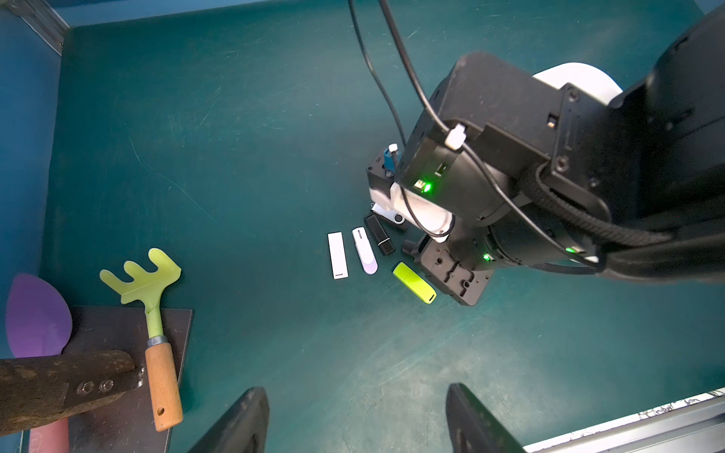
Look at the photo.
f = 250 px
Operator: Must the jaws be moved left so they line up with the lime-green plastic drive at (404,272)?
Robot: No
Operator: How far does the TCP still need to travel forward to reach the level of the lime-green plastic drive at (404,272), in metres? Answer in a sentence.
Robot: The approach-axis offset between the TCP and the lime-green plastic drive at (404,272) is 0.197 metres.
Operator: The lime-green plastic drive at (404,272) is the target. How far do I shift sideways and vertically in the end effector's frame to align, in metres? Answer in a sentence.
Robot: The in-plane displacement from the gripper axis to the lime-green plastic drive at (404,272) amounts to 0.055 metres to the right and 0.092 metres down.
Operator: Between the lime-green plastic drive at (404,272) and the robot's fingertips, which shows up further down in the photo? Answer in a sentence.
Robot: In the photo, the robot's fingertips appear further down.
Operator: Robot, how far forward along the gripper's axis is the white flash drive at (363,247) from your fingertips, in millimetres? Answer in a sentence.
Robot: Moving straight along its axis, the tool tip reaches the level of the white flash drive at (363,247) after 215 millimetres.
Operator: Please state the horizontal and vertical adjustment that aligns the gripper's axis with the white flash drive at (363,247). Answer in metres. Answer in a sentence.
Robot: To center the white flash drive at (363,247) on the tool axis, the gripper moves 0.005 metres to the right and 0.069 metres down.
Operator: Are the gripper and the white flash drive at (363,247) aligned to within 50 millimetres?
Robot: No
